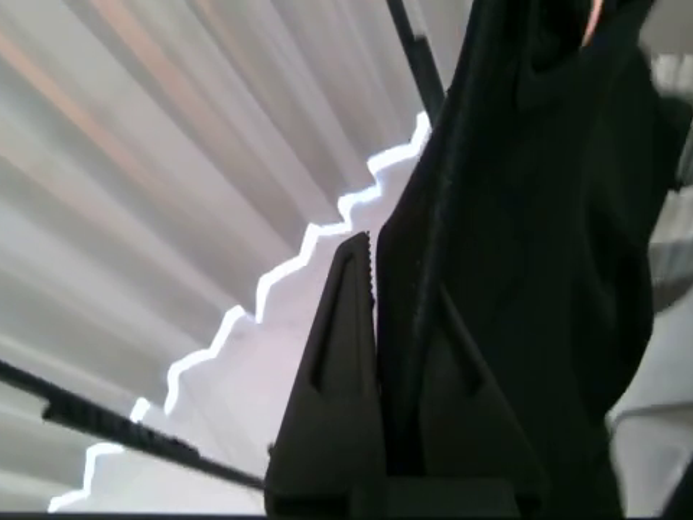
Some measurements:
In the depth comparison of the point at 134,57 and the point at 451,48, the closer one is the point at 134,57.
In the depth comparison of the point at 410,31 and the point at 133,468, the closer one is the point at 410,31.
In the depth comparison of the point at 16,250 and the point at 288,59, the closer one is the point at 16,250.
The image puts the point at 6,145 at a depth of 887 mm.
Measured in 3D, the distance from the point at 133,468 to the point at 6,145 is 924 mm.
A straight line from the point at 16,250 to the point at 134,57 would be 489 mm long.
